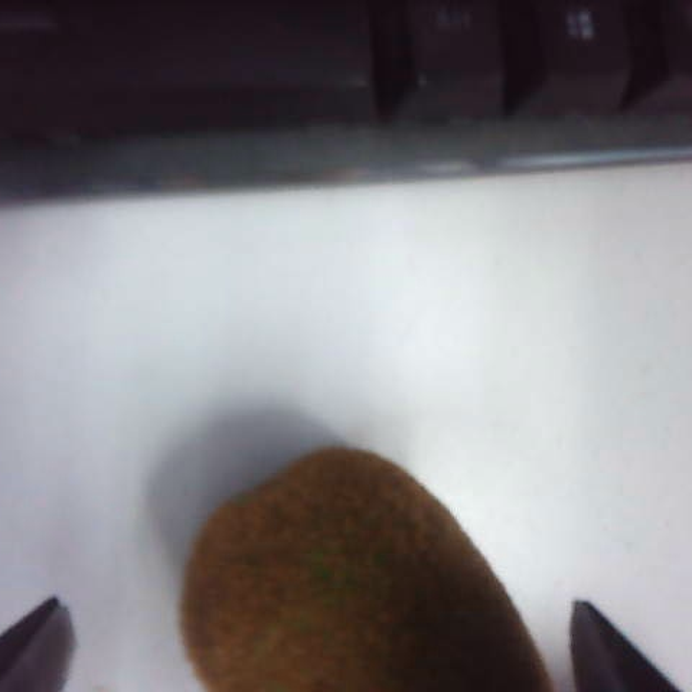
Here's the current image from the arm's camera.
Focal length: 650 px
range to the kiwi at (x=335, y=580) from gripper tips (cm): 0.5
